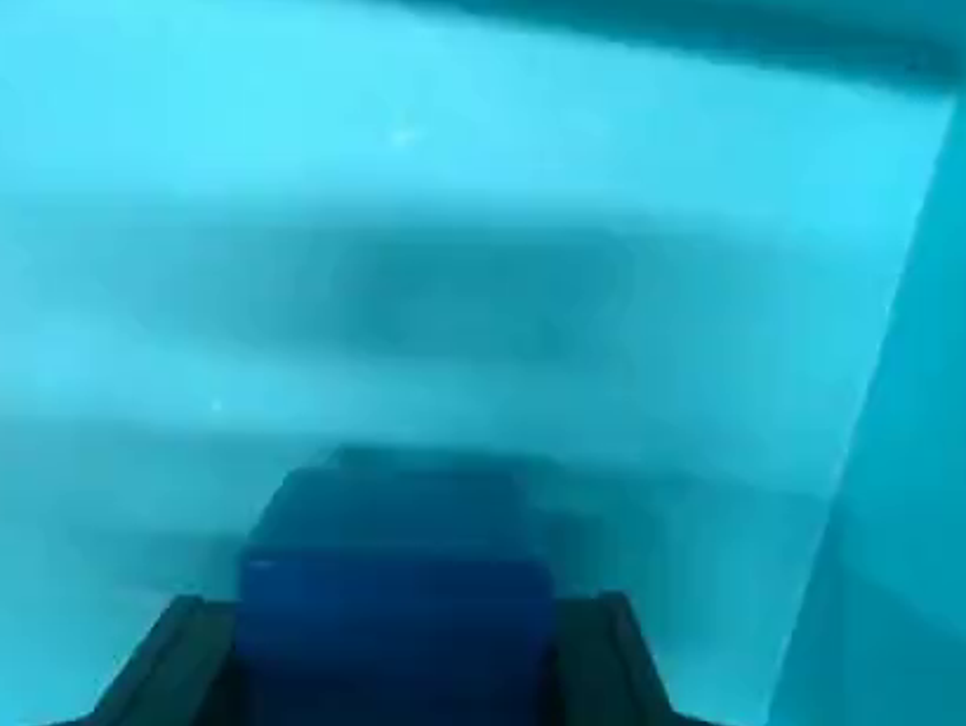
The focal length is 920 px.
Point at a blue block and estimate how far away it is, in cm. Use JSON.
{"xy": [397, 675], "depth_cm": 12.6}
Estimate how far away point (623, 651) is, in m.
0.126
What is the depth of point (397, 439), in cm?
21.4
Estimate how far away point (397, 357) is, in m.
0.209
